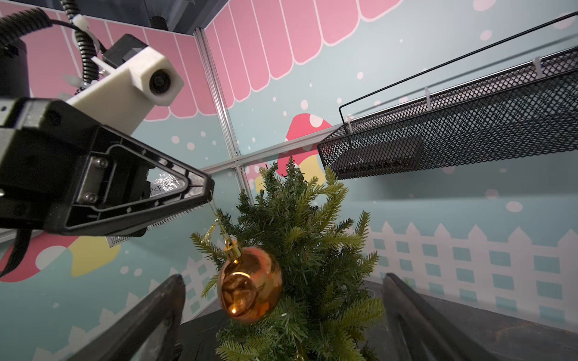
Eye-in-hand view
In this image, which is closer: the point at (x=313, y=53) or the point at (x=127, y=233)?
The point at (x=127, y=233)
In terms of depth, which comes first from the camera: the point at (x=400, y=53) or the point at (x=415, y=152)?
The point at (x=415, y=152)
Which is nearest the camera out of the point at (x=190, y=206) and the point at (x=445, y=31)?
The point at (x=190, y=206)
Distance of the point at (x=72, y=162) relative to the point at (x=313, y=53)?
58.9 centimetres
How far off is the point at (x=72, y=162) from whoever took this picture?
12.9 centimetres
